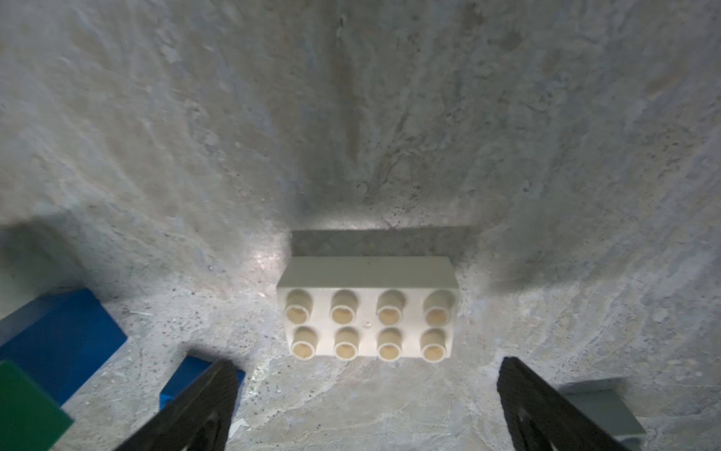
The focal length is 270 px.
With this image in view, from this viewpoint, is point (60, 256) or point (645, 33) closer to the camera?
point (645, 33)

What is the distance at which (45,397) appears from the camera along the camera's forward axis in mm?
97

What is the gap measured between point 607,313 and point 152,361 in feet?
0.726

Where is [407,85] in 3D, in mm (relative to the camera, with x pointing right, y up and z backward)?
(15, 41, -83)

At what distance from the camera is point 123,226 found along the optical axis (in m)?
0.111

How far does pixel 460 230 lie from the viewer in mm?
103

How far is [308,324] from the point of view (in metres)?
0.100

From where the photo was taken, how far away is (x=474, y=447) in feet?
0.523

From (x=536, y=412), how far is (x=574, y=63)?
3.74 inches

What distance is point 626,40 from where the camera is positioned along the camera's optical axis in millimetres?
75

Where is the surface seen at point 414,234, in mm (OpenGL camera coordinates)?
(21, -3, -105)

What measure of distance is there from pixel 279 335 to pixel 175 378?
2.09 inches

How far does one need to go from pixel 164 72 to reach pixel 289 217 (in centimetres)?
5.9

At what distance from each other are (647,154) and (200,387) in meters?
0.159

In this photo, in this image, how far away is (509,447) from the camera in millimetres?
157

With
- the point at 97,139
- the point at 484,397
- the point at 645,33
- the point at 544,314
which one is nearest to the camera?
the point at 645,33

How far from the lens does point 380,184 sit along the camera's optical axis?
0.319 feet

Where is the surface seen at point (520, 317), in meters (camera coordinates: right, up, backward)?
(0.070, -0.038, -0.119)

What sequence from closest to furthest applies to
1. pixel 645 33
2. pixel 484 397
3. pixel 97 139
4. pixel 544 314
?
pixel 645 33 → pixel 97 139 → pixel 544 314 → pixel 484 397

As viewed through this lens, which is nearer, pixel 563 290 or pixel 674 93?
pixel 674 93

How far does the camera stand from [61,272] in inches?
4.85

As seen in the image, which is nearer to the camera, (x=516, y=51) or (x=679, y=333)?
(x=516, y=51)

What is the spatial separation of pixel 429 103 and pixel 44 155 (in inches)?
5.54
